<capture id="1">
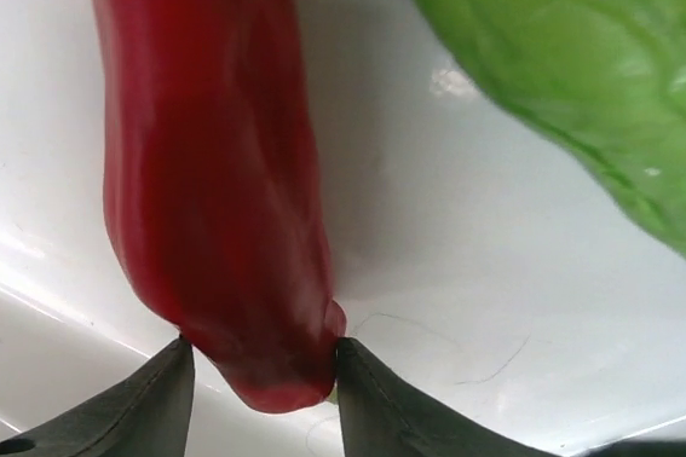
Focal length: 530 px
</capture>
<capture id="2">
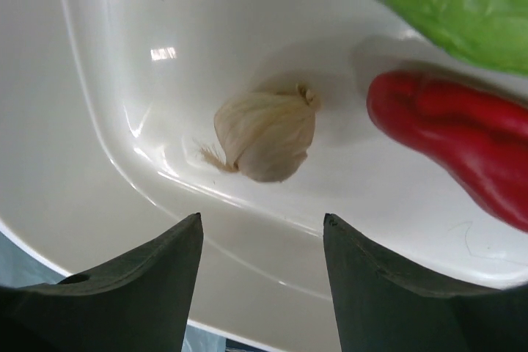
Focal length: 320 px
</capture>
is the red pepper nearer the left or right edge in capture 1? left
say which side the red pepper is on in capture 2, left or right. right
